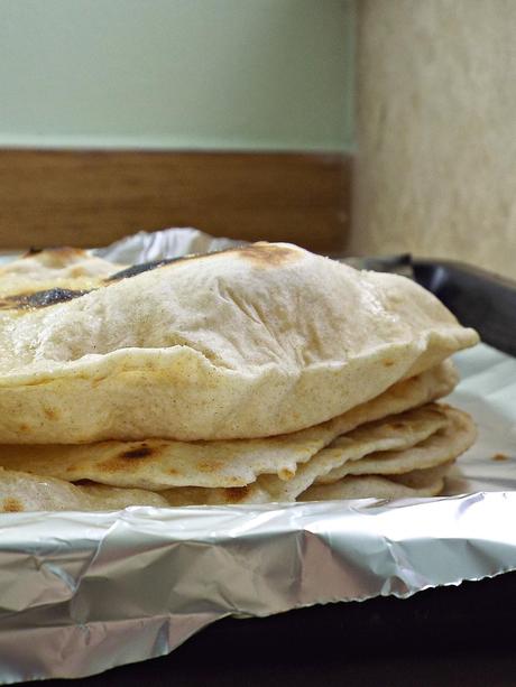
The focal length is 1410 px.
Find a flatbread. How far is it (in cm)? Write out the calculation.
Pixel: (328, 462)
Edges: (173, 504), (473, 433)
Size in pixels = √((473 - 173)² + (504 - 433)²) = 308 px
Real size ≈ 11.0 cm
Depth = focal length · real size / size in pixels = 1410 · 11.0 / 308 = 50.4 cm
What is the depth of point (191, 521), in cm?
42.3
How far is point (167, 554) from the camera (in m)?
0.410
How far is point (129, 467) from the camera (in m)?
0.475
